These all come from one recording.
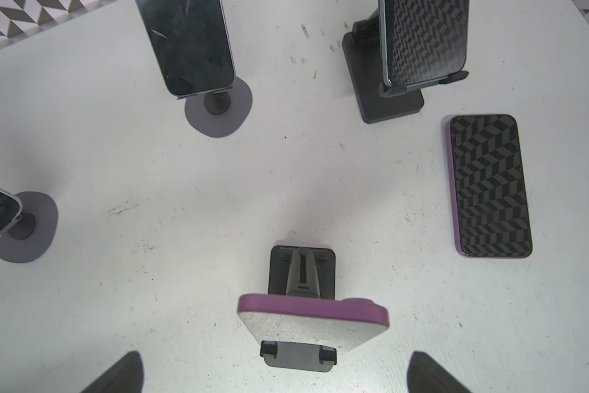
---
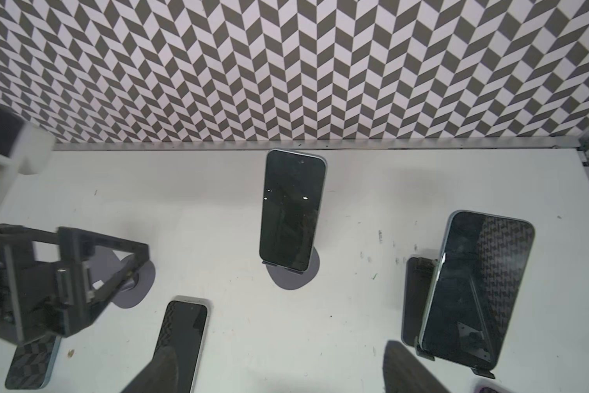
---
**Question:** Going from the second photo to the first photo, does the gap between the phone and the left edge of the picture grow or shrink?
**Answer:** Grow.

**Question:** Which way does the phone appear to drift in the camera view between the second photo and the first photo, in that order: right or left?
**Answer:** Right.

